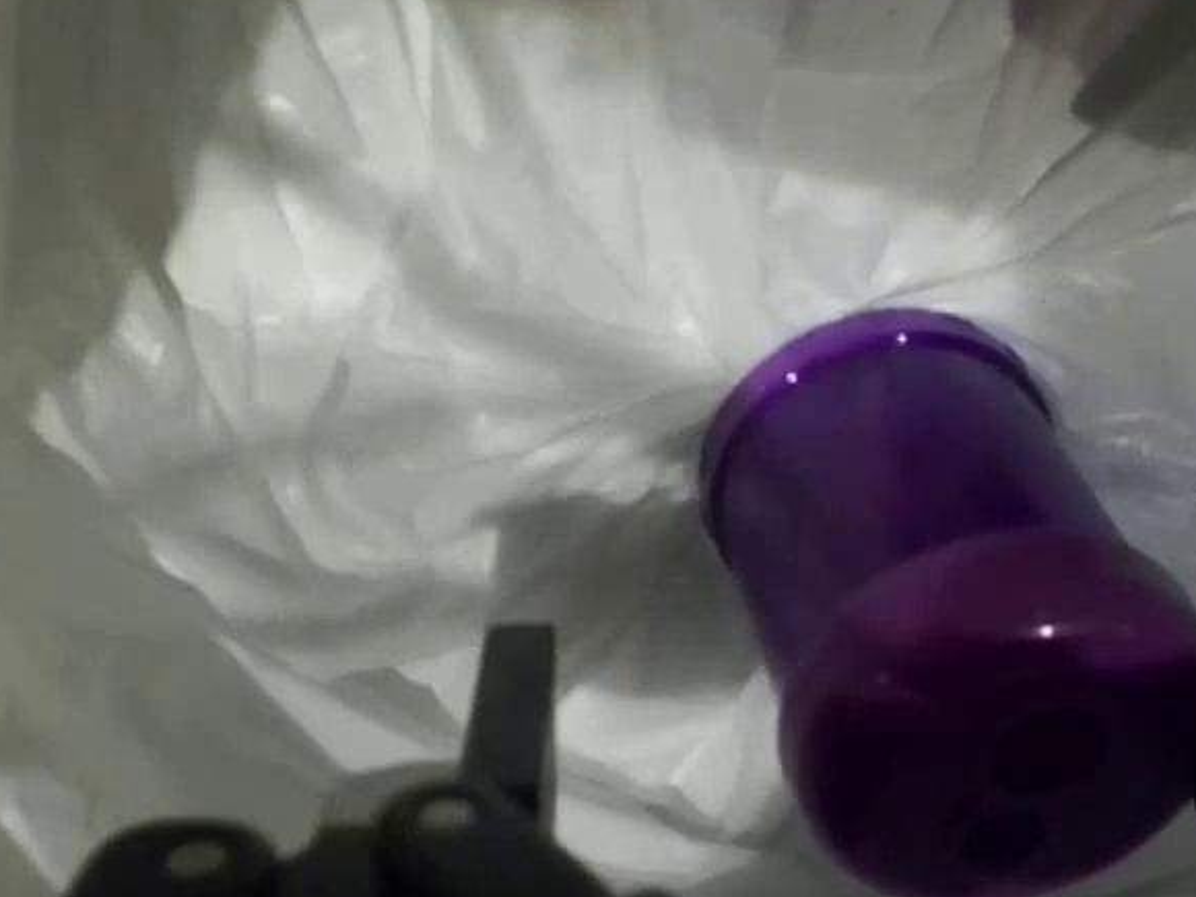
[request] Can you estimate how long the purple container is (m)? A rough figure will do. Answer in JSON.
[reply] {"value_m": 0.07}
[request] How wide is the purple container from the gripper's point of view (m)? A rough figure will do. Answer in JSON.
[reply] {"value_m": 0.04}
